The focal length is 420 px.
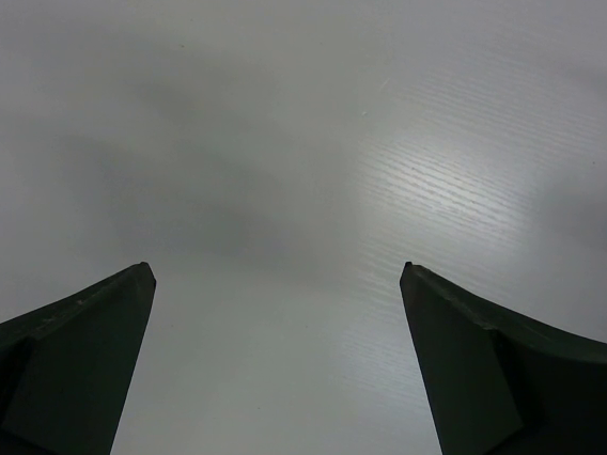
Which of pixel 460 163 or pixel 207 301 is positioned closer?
pixel 460 163

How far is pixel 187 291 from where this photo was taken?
0.277 metres

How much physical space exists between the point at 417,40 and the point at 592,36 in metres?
0.100

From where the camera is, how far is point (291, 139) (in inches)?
10.15

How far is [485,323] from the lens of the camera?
0.295ft

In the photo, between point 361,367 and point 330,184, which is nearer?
point 330,184

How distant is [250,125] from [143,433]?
0.754 feet

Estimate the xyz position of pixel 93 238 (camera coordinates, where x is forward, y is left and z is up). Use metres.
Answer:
(0.273, 0.139, -0.007)

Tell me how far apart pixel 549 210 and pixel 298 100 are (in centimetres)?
16.9

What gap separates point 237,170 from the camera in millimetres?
262

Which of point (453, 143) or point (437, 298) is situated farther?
point (453, 143)

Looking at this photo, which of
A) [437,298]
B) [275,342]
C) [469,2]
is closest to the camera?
[437,298]

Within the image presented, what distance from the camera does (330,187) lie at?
262mm

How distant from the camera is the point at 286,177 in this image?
262 mm

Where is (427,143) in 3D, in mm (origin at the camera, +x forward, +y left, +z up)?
(255, -76, 51)

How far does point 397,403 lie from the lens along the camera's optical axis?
11.26 inches

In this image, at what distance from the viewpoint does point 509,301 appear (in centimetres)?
27.1

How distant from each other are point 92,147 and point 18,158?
5.1cm

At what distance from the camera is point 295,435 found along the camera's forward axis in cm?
29.3

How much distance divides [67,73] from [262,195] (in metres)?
0.144

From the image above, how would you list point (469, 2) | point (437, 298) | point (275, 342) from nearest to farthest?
point (437, 298)
point (469, 2)
point (275, 342)

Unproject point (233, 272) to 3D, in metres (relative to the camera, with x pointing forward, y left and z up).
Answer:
(0.274, 0.046, -0.030)

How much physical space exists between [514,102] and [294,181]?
0.140 m
